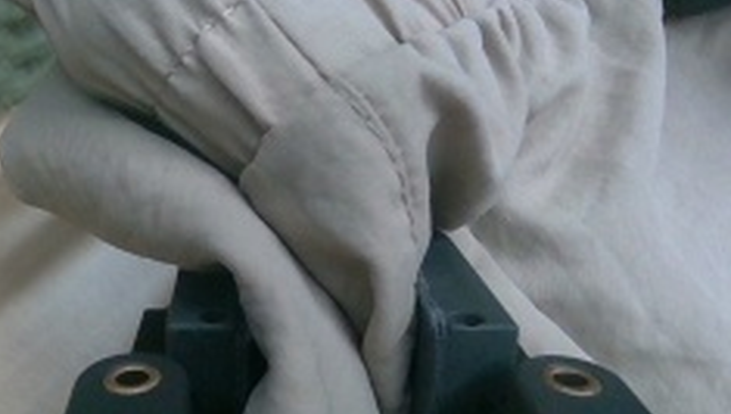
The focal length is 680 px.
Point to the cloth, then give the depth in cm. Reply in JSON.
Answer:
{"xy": [321, 347], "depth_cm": 8.0}

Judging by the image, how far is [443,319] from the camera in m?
0.078

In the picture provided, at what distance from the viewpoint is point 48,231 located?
0.158m

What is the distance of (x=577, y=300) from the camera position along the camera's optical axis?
106mm

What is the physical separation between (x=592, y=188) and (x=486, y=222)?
0.021 metres

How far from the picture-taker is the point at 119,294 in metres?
0.155

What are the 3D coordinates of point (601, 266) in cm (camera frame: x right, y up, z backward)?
(3.5, -0.9, -10.9)

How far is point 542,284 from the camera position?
0.347 ft

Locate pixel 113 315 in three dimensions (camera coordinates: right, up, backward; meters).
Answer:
(-0.059, -0.026, -0.151)

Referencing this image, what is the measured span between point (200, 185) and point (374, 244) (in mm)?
22

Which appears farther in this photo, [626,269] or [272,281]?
[626,269]

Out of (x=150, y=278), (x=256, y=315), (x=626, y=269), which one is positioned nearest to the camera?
(x=256, y=315)

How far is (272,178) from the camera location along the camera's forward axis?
0.079 m

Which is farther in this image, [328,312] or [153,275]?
[153,275]

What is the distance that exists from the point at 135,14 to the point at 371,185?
0.108 feet

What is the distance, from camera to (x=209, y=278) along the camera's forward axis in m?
0.083

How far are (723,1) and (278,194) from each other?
0.439ft

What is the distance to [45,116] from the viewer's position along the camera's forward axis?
0.083 m

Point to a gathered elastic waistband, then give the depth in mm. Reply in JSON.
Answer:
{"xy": [368, 51], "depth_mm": 86}
